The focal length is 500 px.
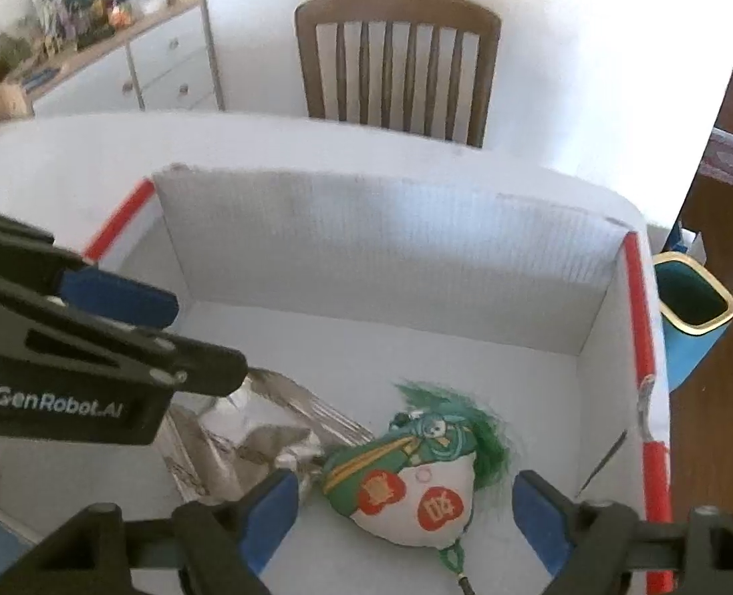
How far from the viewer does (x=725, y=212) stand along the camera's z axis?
167.9 cm

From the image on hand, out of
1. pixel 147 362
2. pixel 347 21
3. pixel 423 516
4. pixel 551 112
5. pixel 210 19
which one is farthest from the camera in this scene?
pixel 210 19

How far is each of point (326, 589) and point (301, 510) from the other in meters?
0.044

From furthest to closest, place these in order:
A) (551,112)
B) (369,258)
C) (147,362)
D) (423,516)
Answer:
(551,112) → (369,258) → (423,516) → (147,362)

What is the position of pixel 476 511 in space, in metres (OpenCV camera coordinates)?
(0.056, 0.110, 0.235)

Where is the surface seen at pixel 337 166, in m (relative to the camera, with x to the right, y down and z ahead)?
(-0.029, -0.127, 0.471)

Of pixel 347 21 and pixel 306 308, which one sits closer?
pixel 306 308

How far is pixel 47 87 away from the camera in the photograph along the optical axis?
764 millimetres

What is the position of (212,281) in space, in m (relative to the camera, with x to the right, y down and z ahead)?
(-0.106, -0.013, 0.333)

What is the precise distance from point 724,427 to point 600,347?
1.167 metres

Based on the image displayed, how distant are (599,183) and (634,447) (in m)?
1.160

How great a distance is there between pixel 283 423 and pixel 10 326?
0.543 ft

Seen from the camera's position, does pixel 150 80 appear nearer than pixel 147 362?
No

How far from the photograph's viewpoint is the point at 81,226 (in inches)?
17.54

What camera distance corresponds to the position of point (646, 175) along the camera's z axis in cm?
108.3

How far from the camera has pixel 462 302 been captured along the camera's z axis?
11.61 inches

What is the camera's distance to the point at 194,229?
0.994 feet

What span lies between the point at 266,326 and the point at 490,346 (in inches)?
5.84

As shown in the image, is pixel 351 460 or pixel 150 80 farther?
pixel 150 80

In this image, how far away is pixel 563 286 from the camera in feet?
0.866

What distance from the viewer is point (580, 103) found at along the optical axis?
1.029 meters

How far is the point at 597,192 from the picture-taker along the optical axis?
0.434m

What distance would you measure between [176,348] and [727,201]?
7.650 ft
